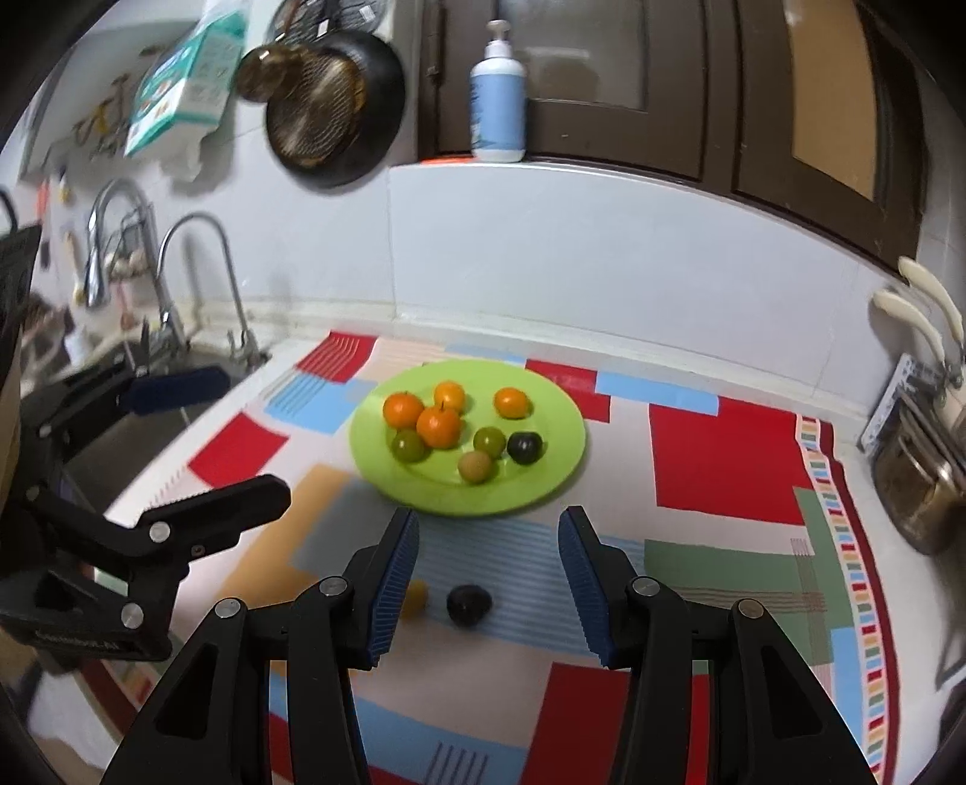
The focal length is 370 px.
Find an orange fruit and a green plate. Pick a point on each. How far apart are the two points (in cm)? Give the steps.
Orange fruit: pixel (441, 426), depth ≈ 31.7 cm
Green plate: pixel (430, 486), depth ≈ 29.1 cm
Gap across the image ≈ 4.7 cm
Depth gap = 31.7 - 29.1 = 2.6 cm
Total distance = √(gap across the image² + depth gap²) = √(4.7² + 2.6²) = 5.4 cm
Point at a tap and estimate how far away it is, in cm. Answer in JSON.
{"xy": [246, 352], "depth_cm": 46.4}
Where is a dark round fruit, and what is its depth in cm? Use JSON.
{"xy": [468, 603], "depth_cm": 20.1}
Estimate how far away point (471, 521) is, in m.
0.277
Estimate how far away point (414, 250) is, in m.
0.421
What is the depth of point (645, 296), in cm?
37.5
